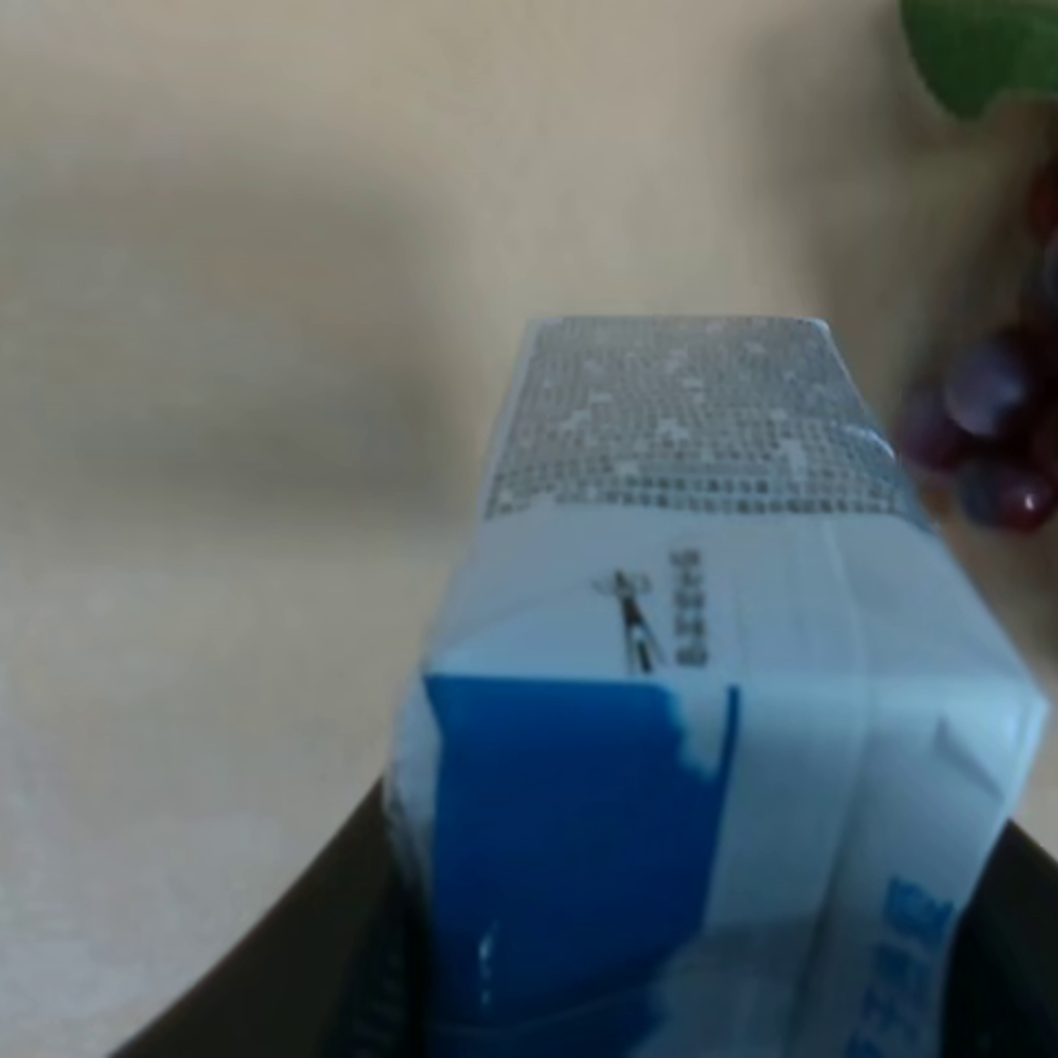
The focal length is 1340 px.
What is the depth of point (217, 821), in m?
0.275
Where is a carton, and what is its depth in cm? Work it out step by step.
Location: (717, 730)
Edge pixels: (408, 687), (1037, 687)
Apparent size = 1037 - 408 = 629 px
Physical size ≈ 3.6 cm
Distance from the camera = focal length × physical size / apparent size = 1340 × 3.6 / 629 = 7.7 cm
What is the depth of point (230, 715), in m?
0.270
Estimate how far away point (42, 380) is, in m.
0.251
